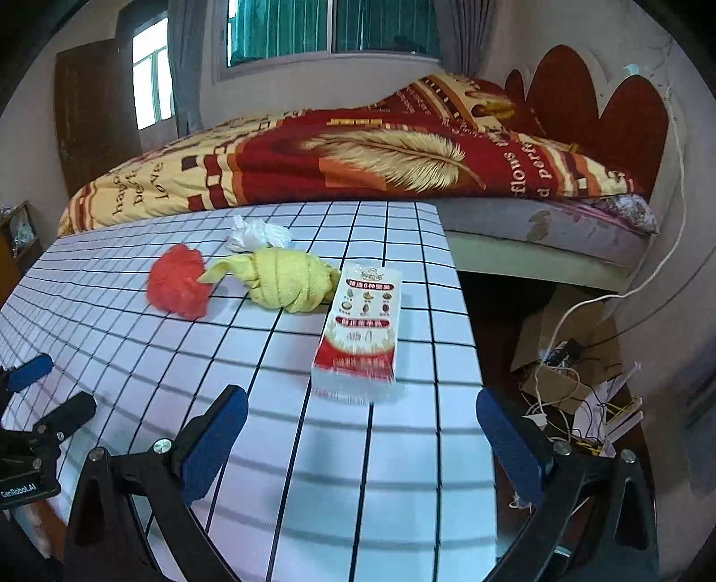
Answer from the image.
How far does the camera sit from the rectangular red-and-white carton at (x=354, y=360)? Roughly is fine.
17 centimeters

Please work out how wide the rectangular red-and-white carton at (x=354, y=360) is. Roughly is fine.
5 centimeters

